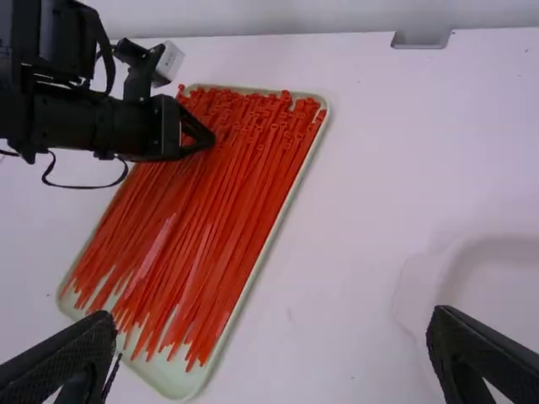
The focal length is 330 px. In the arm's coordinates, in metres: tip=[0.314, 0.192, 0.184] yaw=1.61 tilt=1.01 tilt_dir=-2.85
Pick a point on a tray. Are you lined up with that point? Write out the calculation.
Tray: at (165, 376)
Spot straight below the gripper: (373, 366)
Offset right in the image ≈ -0.205 m
Offset up in the image ≈ -0.005 m
Image right, in the arm's axes = (cos(yaw), sin(yaw)) = (cos(1.61), sin(1.61)) = (-0.039, 0.999)
Image up, in the arm's axes = (-sin(yaw), cos(yaw)) = (-0.999, -0.039)
Move = offset right × image right + offset up × image up = -0.205 × (-0.039, 0.999) + (-0.005) × (-0.999, -0.039) = (0.013, -0.205) m
New position = tip + move = (0.314, 0.192) + (0.013, -0.205) = (0.327, -0.013) m
Length of the move = √(0.013² + (-0.205)²) = 0.205 m
Lined up (within 0.02 m)? 0.205 ≥ 0.02, so no
